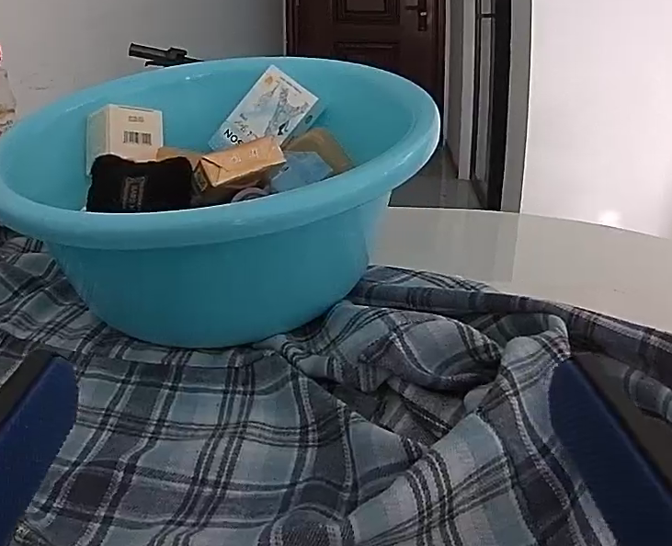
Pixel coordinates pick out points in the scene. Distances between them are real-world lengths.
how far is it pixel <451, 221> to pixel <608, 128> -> 123.1 cm
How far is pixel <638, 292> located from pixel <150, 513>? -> 38.2 cm
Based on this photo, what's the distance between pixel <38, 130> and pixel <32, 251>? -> 11.5 cm
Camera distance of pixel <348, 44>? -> 403.1 cm
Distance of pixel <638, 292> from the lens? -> 41.0 cm
